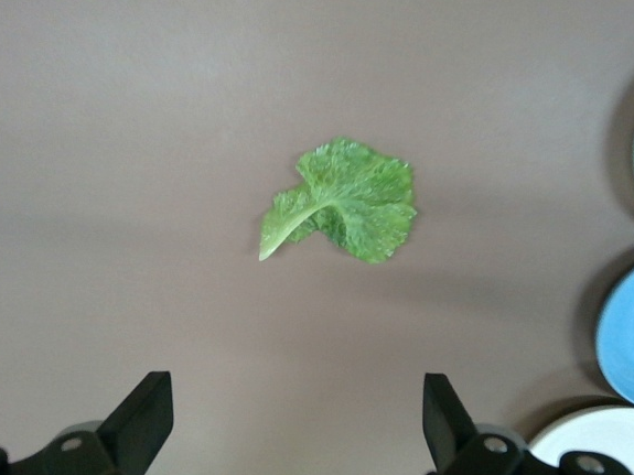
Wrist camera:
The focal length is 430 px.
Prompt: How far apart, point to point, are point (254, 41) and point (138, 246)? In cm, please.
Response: approximately 24.7 cm

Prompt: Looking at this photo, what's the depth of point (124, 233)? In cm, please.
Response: approximately 46.5 cm

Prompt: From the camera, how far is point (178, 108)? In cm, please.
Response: approximately 42.9 cm

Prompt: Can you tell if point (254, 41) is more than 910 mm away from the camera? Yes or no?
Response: no

